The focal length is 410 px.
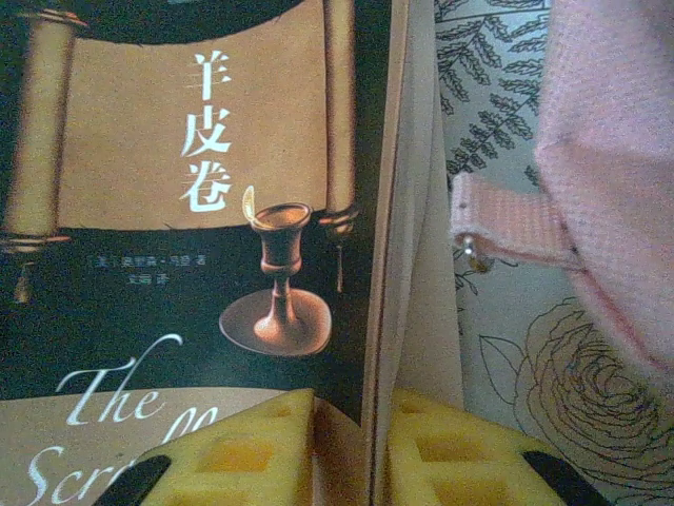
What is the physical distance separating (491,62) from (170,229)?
0.09 metres

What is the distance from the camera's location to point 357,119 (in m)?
0.10

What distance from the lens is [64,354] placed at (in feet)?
0.38

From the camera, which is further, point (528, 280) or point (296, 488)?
point (528, 280)

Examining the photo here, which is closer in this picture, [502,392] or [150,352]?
[502,392]

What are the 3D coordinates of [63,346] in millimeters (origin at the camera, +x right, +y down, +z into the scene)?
(-79, 27, 116)

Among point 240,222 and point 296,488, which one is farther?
point 240,222

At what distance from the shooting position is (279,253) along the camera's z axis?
10.3cm

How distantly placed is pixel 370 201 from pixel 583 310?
0.05 meters

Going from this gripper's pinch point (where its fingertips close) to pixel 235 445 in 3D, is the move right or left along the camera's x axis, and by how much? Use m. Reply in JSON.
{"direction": "left", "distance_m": 0.019}

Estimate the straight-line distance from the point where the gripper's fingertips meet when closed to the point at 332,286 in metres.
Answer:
0.03

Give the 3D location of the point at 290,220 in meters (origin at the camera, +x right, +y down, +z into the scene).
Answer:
(-0.012, -0.008, 0.102)

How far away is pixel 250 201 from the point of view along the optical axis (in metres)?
0.11

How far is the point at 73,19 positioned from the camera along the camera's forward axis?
0.12 meters

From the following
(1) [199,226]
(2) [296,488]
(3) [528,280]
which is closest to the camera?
(2) [296,488]

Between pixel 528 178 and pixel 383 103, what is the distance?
0.04 m

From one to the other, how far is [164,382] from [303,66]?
0.09 m

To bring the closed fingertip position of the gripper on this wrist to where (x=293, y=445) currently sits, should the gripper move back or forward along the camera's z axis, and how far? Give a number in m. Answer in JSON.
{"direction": "back", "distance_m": 0.027}

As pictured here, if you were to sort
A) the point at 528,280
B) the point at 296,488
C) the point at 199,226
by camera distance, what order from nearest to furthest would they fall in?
the point at 296,488 < the point at 528,280 < the point at 199,226

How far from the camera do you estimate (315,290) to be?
0.10 meters

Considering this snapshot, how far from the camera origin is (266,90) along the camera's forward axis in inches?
4.38

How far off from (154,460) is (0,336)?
0.281 feet

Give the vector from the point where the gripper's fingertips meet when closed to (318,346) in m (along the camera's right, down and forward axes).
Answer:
(-0.006, -0.014, 0.002)

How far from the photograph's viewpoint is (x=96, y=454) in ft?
0.37

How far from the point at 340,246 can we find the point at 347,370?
0.091 feet

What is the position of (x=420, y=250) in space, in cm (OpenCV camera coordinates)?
(2.0, -0.1, 10.1)

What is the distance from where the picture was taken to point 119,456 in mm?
112
